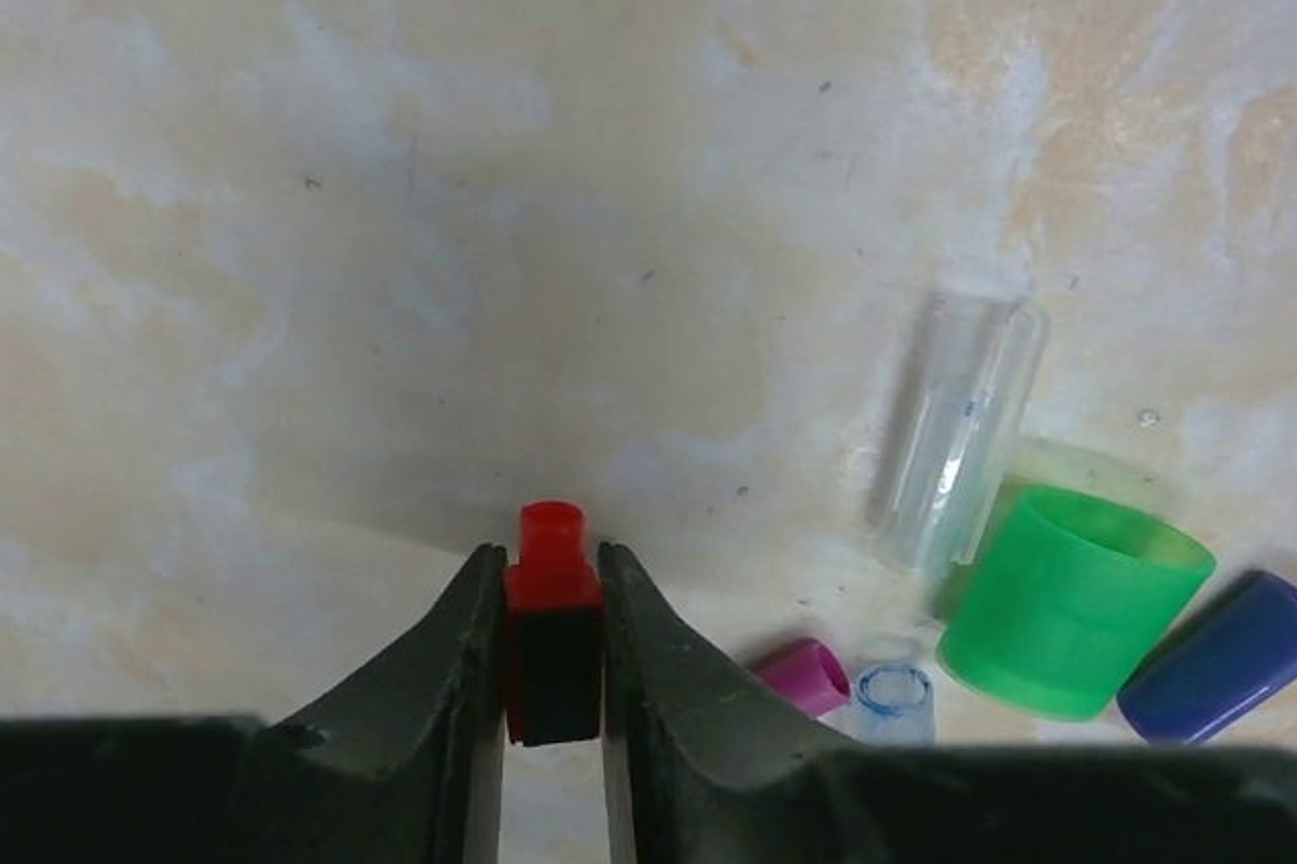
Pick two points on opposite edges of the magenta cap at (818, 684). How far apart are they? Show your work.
Physical size ≈ 1.4 cm
Edge pixels: (777, 648), (842, 705)
Apparent size = √((842 - 777)² + (705 - 648)²) = 86 px
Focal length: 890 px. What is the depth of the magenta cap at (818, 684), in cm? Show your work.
Distance from the camera = focal length × physical size / apparent size = 890 × 1.4 / 86 = 14.5 cm
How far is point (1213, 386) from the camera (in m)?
0.119
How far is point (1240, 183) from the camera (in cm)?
10.8
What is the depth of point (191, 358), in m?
0.148
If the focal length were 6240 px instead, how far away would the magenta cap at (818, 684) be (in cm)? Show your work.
Distance from the camera = focal length × physical size / apparent size = 6240 × 1.4 / 86 = 101.6 cm
